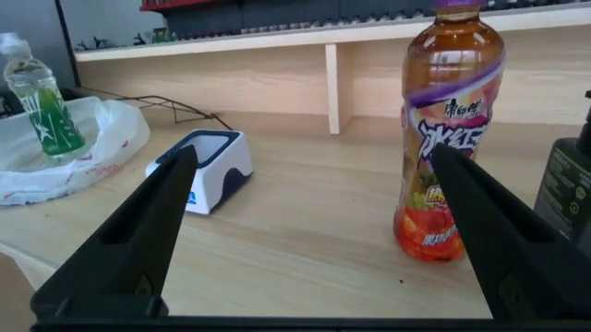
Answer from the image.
I'd like to know which is nearer the camera: the point at x=274, y=15 or the point at x=55, y=263.
Answer: The point at x=55, y=263.
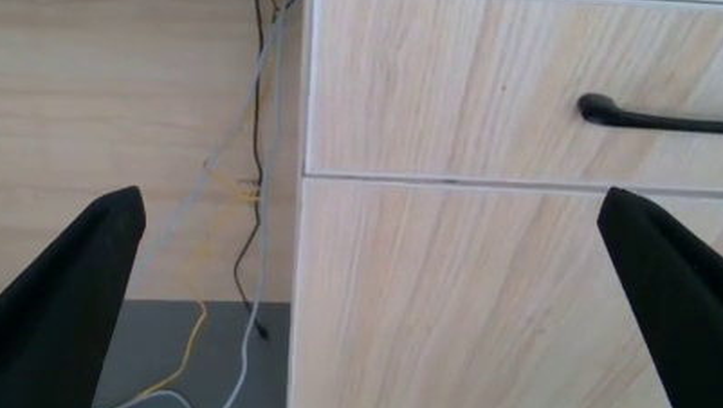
I'd like to know which is nearer the camera: the point at x=466, y=367 or the point at x=51, y=215.
Answer: The point at x=466, y=367.
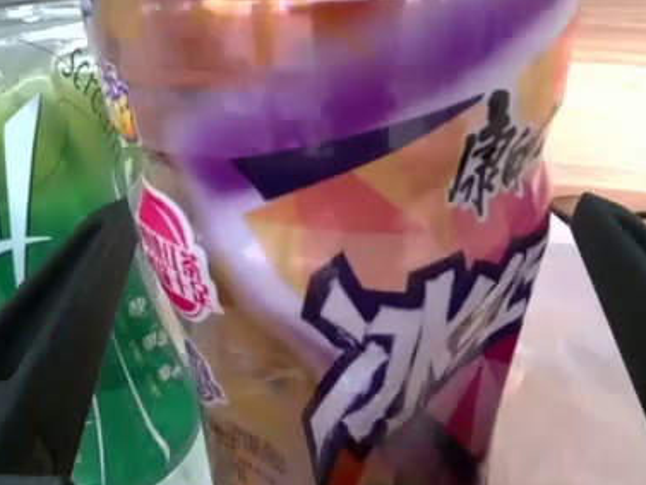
I'd like to know which is nearer the camera: the point at x=626, y=96 or the point at x=12, y=5.
Answer: The point at x=12, y=5.
